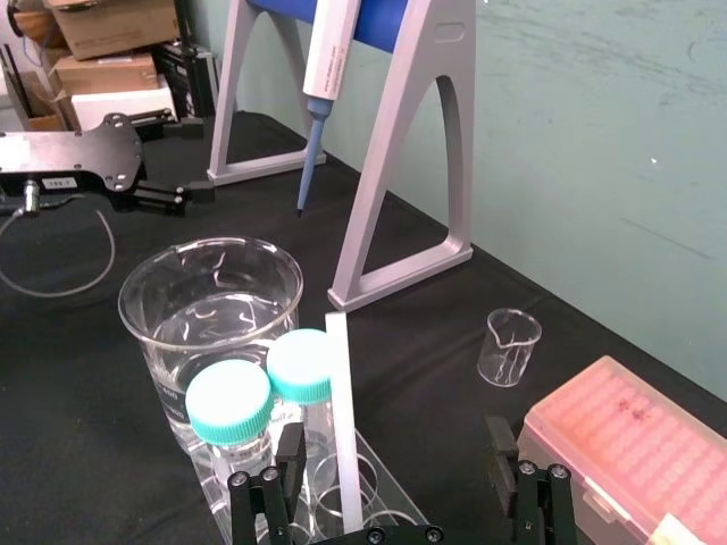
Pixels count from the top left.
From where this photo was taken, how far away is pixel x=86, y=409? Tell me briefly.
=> Approximately 311 mm.
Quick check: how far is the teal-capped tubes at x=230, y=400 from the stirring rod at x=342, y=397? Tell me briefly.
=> Best guess: 58 mm.
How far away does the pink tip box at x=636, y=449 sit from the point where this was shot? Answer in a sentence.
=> I'd say 253 mm.
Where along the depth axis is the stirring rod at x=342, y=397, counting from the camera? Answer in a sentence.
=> The camera is 144 mm from the stirring rod at x=342, y=397.
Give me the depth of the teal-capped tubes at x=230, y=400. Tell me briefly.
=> Roughly 178 mm from the viewpoint.
